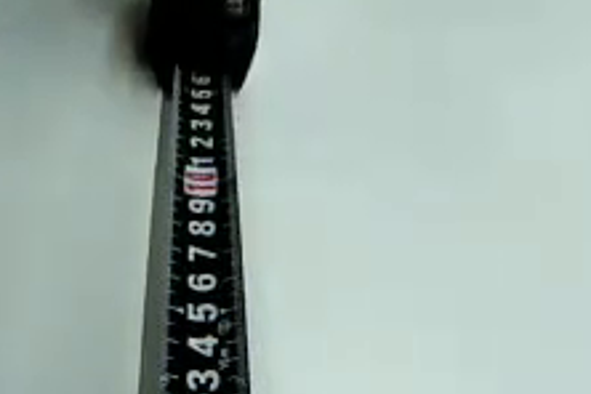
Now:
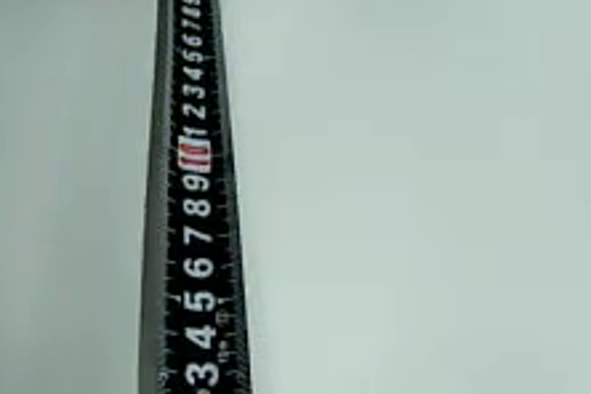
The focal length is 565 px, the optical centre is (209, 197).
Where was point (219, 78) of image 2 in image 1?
[228, 228]
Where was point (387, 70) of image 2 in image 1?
[419, 208]
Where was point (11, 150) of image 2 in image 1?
out of view
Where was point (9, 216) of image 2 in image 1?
out of view
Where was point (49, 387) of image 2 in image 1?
out of view
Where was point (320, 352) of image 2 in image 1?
out of view
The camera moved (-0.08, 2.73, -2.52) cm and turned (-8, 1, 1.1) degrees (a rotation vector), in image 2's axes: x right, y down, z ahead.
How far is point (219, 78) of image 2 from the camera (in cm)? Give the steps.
In image 1: (228, 228)
Lens distortion: small
Without the rotation = (228, 228) rotated by (8, -1, -1.1) degrees = (218, 149)
Disparity in y = 149 − 78 = 71 px
Pixels from centre = 149 − 197 = -48 px
Depth = (focal length × move down − pixels from centre × move ahead) ÷ disparity = (565 × 2.73 − (-48) × (-2.52)) ÷ 71 = (1542.45 − 120.96) ÷ 71 = 1421.49 ÷ 71 = 20.0 cm
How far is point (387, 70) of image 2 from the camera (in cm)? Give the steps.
In image 1: (419, 208)
Lens distortion: too large to triangulate
Depth by eye ≈ 21.9 cm
